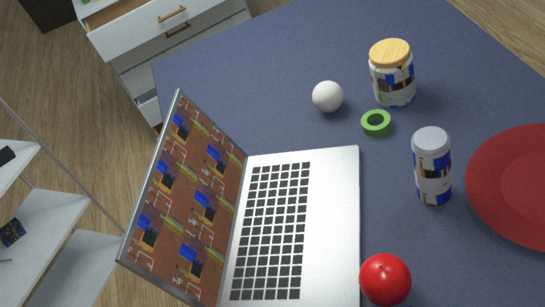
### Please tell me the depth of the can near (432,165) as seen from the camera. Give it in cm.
It's about 68.4 centimeters away.

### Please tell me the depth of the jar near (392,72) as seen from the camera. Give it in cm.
It's about 85.6 centimeters away.

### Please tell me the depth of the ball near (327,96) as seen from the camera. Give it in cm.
It's about 92.3 centimeters away.

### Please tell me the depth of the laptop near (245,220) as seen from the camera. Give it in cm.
It's about 83.3 centimeters away.

